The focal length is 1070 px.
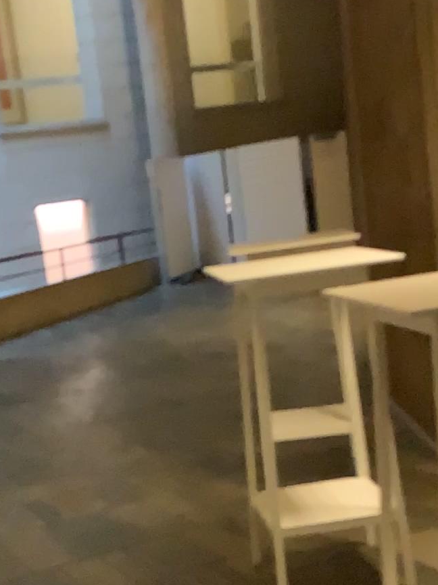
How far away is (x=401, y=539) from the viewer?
2897 mm

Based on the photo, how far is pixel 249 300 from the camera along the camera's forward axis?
369cm

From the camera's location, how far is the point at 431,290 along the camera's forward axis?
257 cm

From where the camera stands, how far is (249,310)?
371 cm

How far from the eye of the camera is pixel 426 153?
511 cm

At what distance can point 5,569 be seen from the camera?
4312mm

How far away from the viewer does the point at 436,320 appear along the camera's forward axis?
243 centimetres

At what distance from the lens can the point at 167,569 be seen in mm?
4138

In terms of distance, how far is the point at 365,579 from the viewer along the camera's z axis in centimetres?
391
